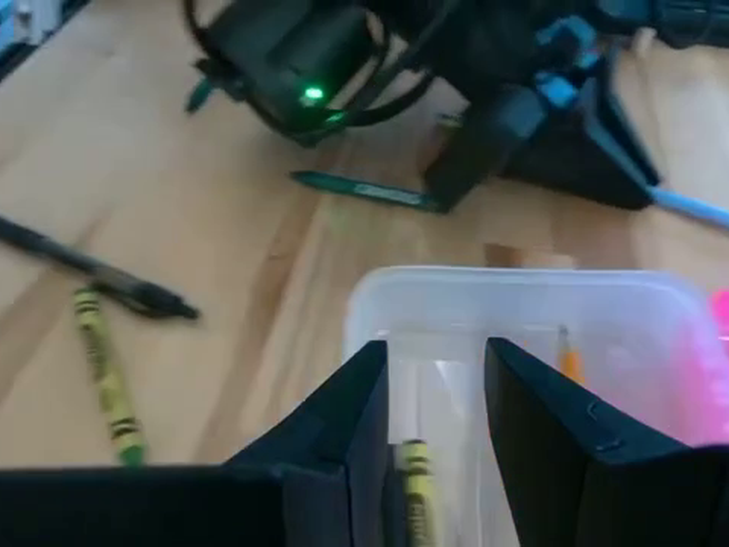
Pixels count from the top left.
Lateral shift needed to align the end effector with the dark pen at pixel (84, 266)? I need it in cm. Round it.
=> Left 15 centimetres.
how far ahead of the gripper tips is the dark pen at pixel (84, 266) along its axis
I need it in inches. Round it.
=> Around 4 inches.
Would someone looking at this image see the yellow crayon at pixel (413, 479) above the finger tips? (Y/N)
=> N.
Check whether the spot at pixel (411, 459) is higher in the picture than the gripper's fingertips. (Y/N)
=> N.
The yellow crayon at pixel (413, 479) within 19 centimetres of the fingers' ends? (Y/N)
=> Y.
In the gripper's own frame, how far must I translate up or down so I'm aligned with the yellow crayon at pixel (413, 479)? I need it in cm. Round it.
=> Down 7 centimetres.
